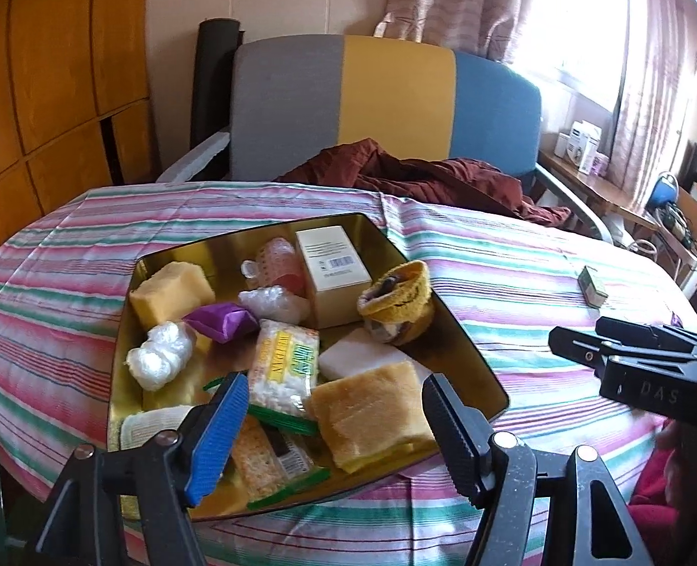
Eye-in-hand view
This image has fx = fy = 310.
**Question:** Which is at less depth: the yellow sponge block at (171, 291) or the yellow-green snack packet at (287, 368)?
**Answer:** the yellow-green snack packet

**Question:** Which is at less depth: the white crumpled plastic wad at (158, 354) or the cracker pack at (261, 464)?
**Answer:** the cracker pack

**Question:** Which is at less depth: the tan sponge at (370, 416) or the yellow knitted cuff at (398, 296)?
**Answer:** the tan sponge

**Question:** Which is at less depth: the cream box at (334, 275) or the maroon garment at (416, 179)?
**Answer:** the cream box

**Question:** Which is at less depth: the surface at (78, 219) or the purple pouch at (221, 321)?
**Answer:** the purple pouch at (221, 321)

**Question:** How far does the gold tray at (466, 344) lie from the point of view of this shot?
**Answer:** 23.0 centimetres

